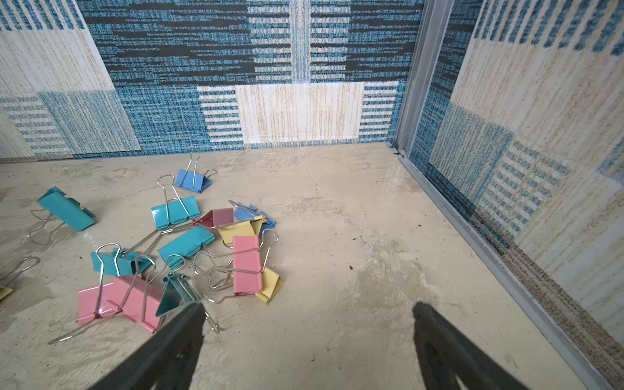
The teal binder clip at (x=63, y=207) appears at a camera distance of 261 millimetres.
The distance from the camera to the pink folding binder clip at (x=248, y=282) comes out to 201 millimetres.
The real width of the pink folding binder clip at (x=248, y=282) is roughly 25 millimetres.
